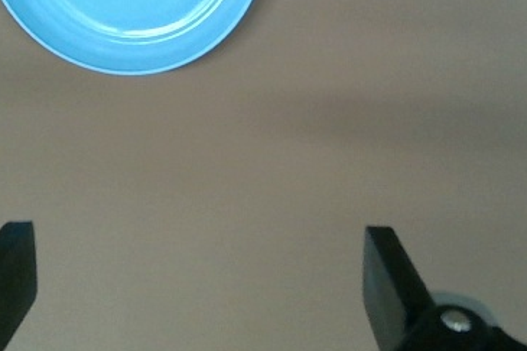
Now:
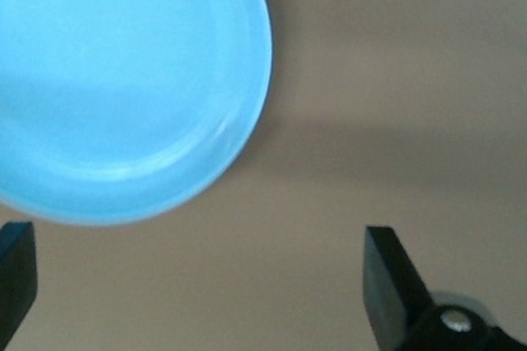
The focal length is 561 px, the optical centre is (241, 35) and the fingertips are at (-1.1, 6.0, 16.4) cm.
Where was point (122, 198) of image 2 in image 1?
[150, 57]
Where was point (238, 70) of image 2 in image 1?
out of view
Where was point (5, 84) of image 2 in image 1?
out of view
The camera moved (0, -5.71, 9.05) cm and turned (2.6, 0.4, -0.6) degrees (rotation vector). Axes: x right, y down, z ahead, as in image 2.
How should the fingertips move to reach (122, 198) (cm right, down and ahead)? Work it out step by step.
Same point in image 1: (150, 57)
Lens distortion: small
With the camera's turn undone = (150, 57) rotated by (-2.6, -0.4, 0.6) degrees = (145, 82)
Disparity in y = 82 − 198 = -116 px
Pixels from centre = 82 − 35 = 47 px
Depth = (focal length × move down − pixels from centre × move ahead) ÷ disparity = (561 × (-5.71) − 47 × 9.05) ÷ (-116) = (-3203.31 − 425.35) ÷ (-116) = -3628.66 ÷ (-116) = 31.3 cm
Right of the camera = (x − centre x) × depth ÷ focal length = (122 − 241) × 31.3 ÷ 561 = -6.6 cm
Down from the camera = (y − centre y) × depth ÷ focal length = (198 − 35) × 31.3 ÷ 561 = 9.1 cm
From the fingertips = (right, down, depth) − fingertips = (-6.6, 9.1, 31.3) − (-1.1, 6.0, 16.4) = (-5.5, 3.1, 14.9) cm
Between the fingers? no
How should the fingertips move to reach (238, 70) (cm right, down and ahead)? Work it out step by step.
Same point in image 1: out of view, so can't triangulate
Estimated depth ≈ 30.6 cm
Right of the camera = (x − centre x) × depth ÷ focal length = (238 − 241) × 30.6 ÷ 561 = -0.2 cm
Down from the camera = (y − centre y) × depth ÷ focal length = (70 − 35) × 30.6 ÷ 561 = 1.9 cm
From the fingertips = (right, down, depth) − fingertips = (-0.2, 1.9, 30.6) − (-1.1, 6.0, 16.4) = (0.9, -4.1, 14.2) cm
Between the fingers? no
